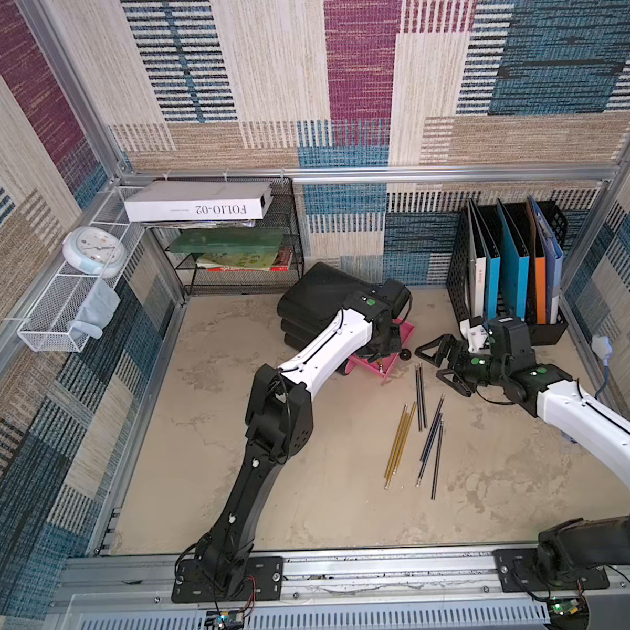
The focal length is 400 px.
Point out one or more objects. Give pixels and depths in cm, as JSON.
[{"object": "white round clock", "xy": [104, 251], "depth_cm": 77.4}, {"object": "green book", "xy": [265, 241], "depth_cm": 101.7}, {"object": "black mesh shelf rack", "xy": [263, 256], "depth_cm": 103.8}, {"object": "white folio box", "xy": [195, 205], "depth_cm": 79.8}, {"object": "black plastic file organizer", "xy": [501, 263], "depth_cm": 87.2}]
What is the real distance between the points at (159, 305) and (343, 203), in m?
0.612
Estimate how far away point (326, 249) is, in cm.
116.3
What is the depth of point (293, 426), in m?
0.577
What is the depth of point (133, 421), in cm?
101.1
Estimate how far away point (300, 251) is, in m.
1.144
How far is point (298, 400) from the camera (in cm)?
56.6
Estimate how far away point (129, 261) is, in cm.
82.4
